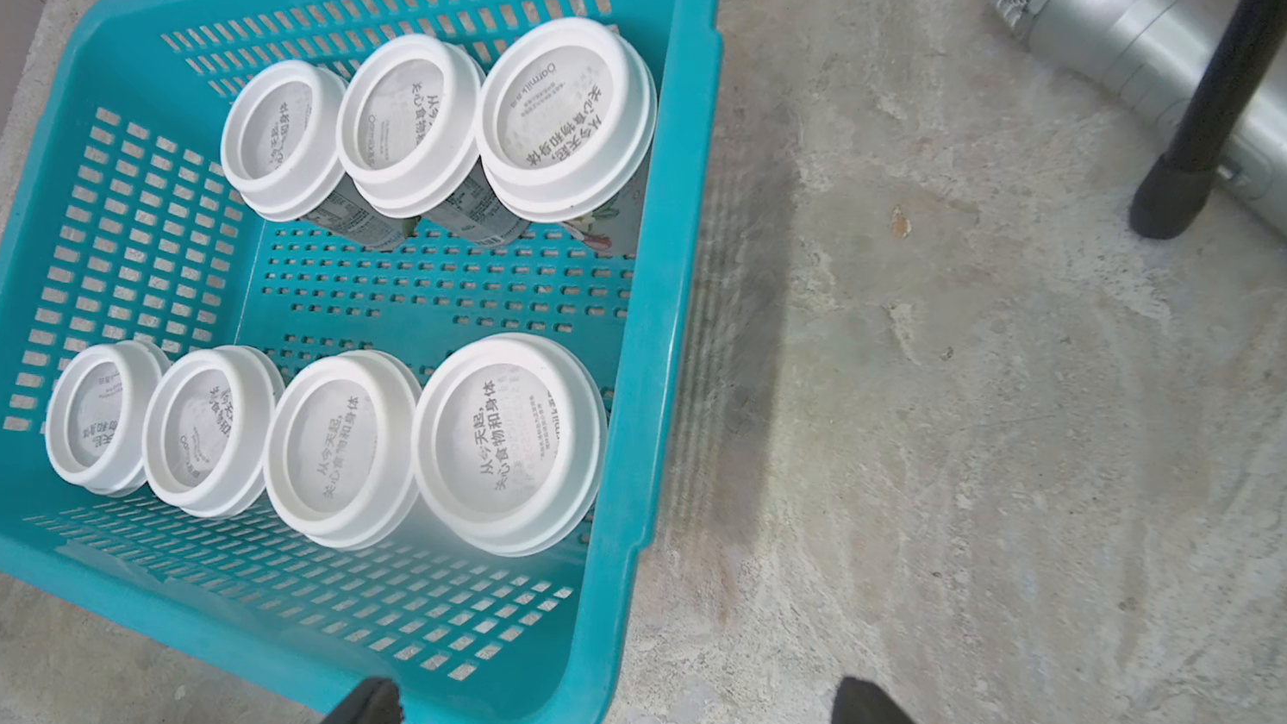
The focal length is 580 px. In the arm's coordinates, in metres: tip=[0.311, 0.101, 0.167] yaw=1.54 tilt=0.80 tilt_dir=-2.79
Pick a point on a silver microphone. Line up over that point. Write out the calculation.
Silver microphone: at (1245, 123)
Where the gripper would land: (756, 608)
Gap right in the image: about 0.162 m
Gap up in the image: about 0.143 m
Image right, in the arm's axes = (cos(yaw), sin(yaw)) = (cos(1.54), sin(1.54)) = (0.031, 1.000)
Image up, in the arm's axes = (-sin(yaw), cos(yaw)) = (-1.000, 0.031)
Move = gap right * image right + gap up * image up = 0.162 * (0.031, 1.000) + 0.143 * (-1.000, 0.031) = (-0.138, 0.166) m
Goal = tip + move = (0.311, 0.101) + (-0.138, 0.166) = (0.173, 0.267) m
Length of the move = sqrt((-0.138)^2 + 0.166^2) = 0.216 m
Already lined up (within 0.02 m)? 0.216 >= 0.02, so no
